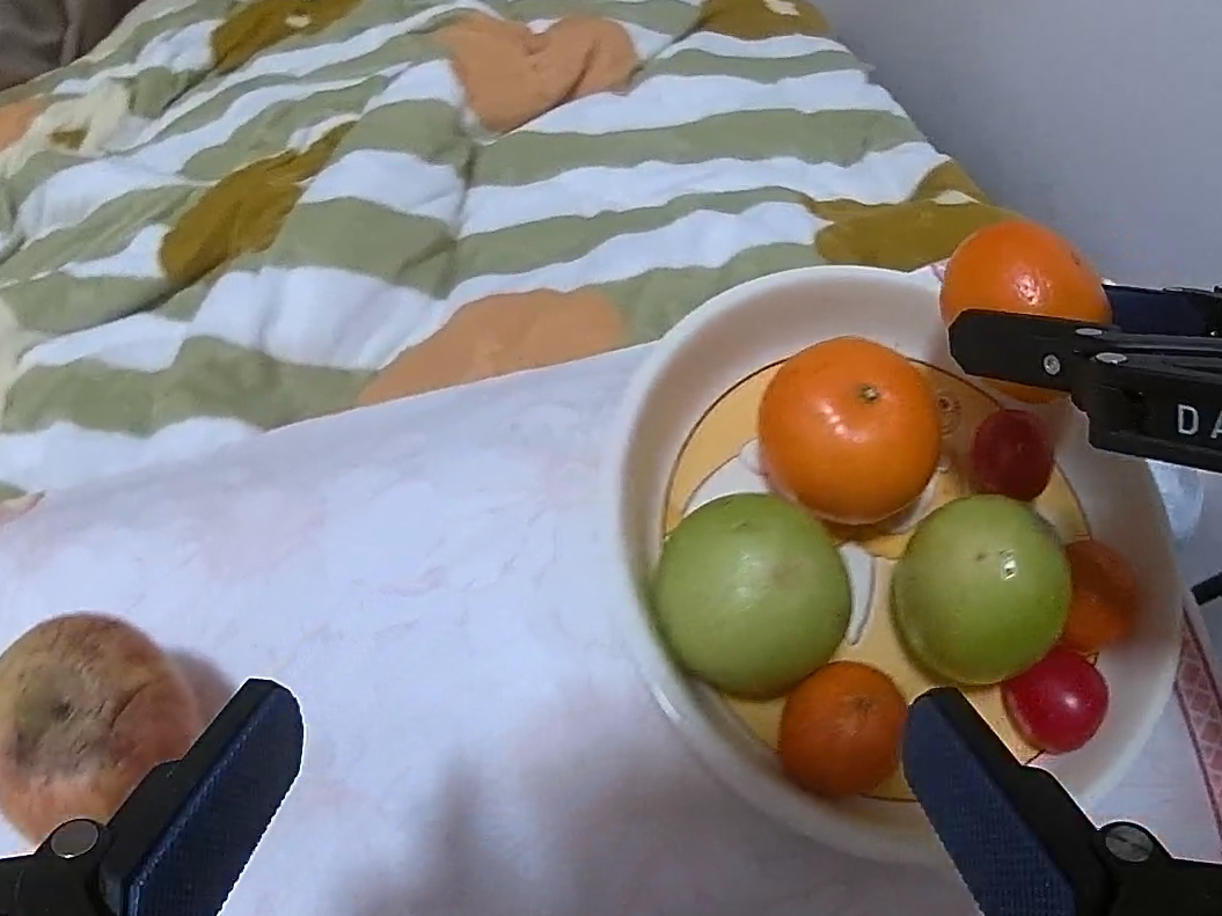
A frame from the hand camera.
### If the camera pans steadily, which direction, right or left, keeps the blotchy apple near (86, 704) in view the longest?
Left.

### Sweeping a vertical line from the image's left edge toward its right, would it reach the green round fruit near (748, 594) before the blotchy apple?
No.

